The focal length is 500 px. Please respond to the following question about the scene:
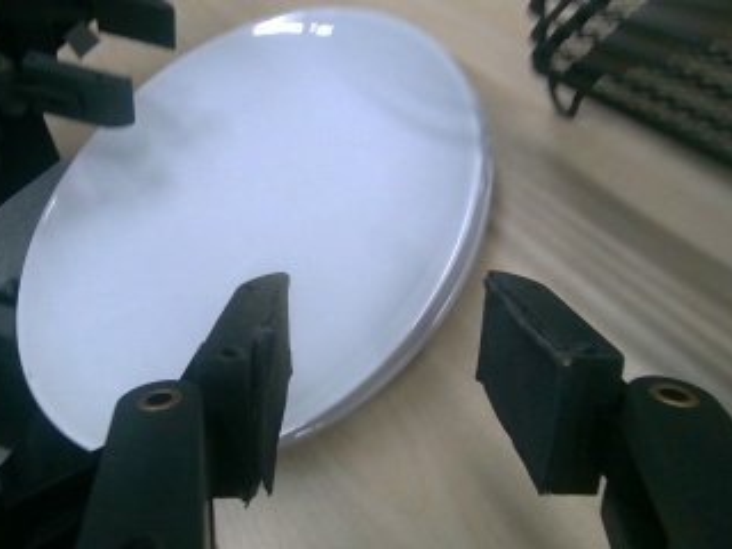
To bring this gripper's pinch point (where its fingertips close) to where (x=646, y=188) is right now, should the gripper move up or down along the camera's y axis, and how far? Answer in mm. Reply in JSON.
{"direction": "up", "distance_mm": 35}

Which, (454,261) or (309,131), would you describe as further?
(309,131)

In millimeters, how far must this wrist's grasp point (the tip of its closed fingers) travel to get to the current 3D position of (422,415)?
61

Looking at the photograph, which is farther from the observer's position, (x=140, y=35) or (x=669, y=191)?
(x=140, y=35)

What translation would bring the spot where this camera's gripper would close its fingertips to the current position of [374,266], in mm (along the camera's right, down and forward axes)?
(-1, -10, 66)

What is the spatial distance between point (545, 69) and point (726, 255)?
78 mm

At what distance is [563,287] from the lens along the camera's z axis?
0.16 metres

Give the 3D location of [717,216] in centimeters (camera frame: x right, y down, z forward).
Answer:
(10.6, -1.8, 15.4)

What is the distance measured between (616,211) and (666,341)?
0.04m

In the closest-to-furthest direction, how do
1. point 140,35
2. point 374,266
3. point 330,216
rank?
point 374,266, point 330,216, point 140,35

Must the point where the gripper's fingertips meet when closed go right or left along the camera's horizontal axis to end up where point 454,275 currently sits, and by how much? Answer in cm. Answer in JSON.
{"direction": "right", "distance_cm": 2.3}

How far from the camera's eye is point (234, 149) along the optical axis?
0.23m

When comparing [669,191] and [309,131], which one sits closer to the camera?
[669,191]

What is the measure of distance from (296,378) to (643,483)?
11.7cm

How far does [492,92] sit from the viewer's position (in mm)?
205

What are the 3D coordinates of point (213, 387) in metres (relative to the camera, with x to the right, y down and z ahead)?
(-0.022, 0.016, 0.070)

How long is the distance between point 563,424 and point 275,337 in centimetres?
4.7

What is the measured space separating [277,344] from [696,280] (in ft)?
0.42

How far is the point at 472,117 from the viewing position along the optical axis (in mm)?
171

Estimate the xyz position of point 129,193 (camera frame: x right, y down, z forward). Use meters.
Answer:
(-0.116, -0.040, 0.237)

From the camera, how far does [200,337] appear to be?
19.2cm

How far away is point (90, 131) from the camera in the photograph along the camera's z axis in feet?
1.00

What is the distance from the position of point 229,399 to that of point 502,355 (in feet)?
0.15

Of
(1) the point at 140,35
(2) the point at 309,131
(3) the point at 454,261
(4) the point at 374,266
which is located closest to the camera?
(3) the point at 454,261

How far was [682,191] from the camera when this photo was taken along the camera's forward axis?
0.16 meters

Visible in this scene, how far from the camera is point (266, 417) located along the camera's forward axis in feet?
0.25

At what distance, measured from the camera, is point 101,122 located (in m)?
0.21
